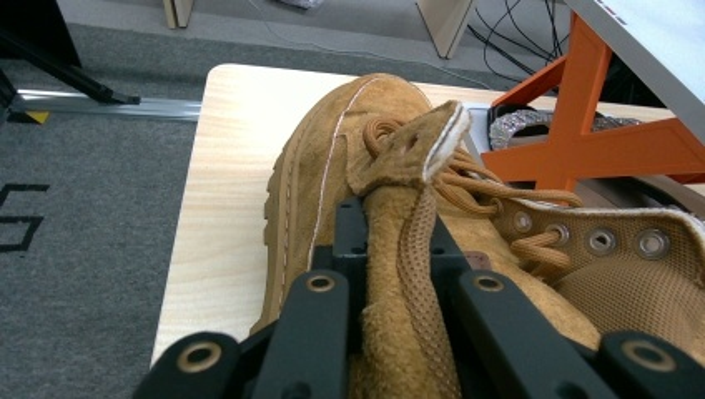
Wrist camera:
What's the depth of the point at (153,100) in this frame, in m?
1.114 m
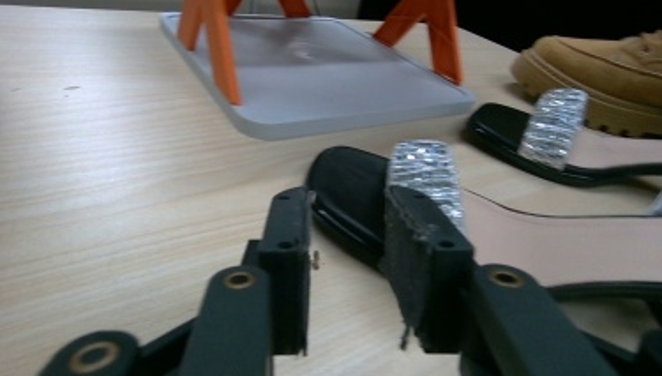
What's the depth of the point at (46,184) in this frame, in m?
0.195 m
